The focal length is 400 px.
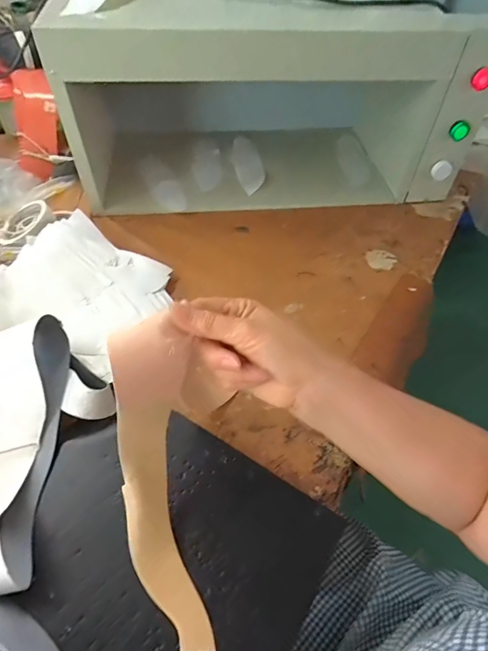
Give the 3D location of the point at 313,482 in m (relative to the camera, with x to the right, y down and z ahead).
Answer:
(0.079, 0.176, 0.436)

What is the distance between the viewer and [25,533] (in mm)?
378

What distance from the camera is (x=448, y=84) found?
61.1 centimetres

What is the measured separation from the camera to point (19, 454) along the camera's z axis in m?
0.42

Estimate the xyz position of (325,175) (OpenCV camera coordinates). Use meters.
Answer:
(0.165, -0.302, 0.808)

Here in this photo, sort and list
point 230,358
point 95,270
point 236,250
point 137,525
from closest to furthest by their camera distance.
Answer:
point 230,358
point 137,525
point 95,270
point 236,250

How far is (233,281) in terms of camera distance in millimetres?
685

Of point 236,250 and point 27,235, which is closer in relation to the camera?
point 27,235

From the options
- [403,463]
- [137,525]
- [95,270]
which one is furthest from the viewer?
[95,270]

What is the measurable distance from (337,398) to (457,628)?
166 millimetres

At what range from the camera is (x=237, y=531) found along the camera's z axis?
15.03 inches

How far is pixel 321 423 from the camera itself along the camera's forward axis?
12.85 inches

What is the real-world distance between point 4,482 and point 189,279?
0.40 metres

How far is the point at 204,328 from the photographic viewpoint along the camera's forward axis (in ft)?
0.98

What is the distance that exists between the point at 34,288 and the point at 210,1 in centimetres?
51.2

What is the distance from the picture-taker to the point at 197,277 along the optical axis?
683mm

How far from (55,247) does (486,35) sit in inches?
27.08

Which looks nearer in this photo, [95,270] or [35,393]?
[35,393]

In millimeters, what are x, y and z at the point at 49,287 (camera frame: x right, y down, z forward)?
(-269, -51, 558)

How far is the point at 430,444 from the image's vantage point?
1.054 feet

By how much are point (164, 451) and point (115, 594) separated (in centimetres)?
12.9

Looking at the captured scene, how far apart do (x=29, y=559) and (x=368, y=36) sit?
630 millimetres

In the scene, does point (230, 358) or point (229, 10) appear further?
point (229, 10)
